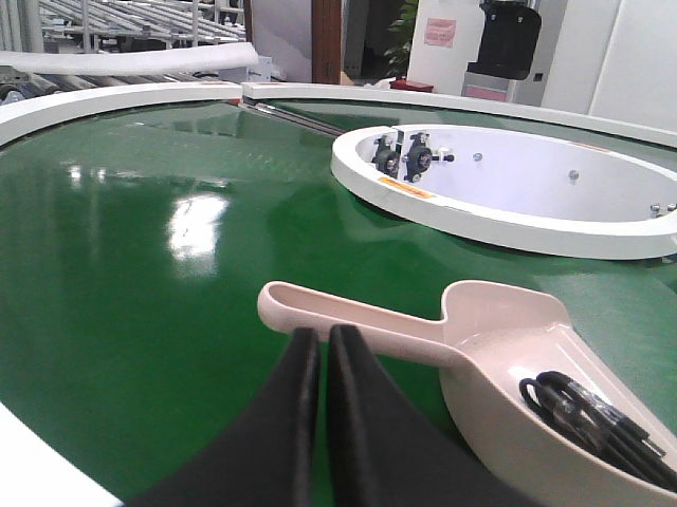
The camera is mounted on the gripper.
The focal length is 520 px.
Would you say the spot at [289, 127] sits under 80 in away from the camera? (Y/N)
Y

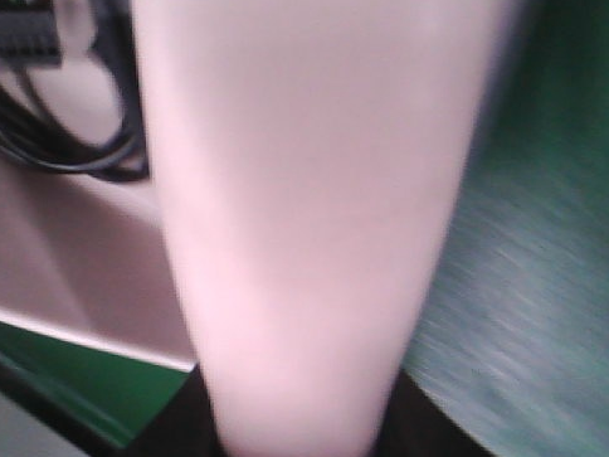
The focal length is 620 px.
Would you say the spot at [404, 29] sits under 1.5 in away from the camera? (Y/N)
N

